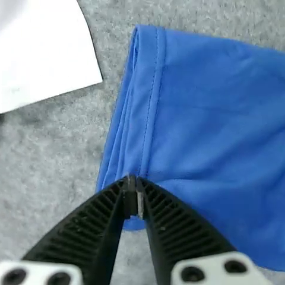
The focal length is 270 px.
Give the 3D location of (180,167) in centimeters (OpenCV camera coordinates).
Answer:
(2.4, 1.6, 17.5)

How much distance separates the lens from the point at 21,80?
16.9 cm

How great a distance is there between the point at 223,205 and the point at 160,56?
0.104 meters

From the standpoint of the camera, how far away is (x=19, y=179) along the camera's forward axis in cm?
19.3

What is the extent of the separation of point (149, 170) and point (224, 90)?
0.070 m

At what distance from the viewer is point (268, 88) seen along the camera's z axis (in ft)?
0.561

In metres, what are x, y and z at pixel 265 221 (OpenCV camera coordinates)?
(0.084, 0.054, 0.185)

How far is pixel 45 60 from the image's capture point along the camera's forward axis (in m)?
0.175

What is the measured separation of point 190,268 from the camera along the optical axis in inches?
2.96

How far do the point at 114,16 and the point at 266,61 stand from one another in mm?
101

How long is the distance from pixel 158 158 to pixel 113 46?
79mm

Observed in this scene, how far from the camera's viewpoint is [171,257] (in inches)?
3.29

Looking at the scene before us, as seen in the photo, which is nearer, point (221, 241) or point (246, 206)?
point (221, 241)

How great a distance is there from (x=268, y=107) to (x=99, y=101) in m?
0.111

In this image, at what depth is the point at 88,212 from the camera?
0.338 feet

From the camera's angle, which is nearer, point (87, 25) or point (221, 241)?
point (221, 241)

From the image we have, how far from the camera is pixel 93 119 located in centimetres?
18.7

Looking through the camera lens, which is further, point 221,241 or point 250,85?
point 250,85

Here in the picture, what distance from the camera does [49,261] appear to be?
8.0cm

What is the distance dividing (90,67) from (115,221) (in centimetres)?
10.9

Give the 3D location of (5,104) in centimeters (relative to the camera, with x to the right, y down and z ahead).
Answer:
(-7.6, -2.1, 15.2)
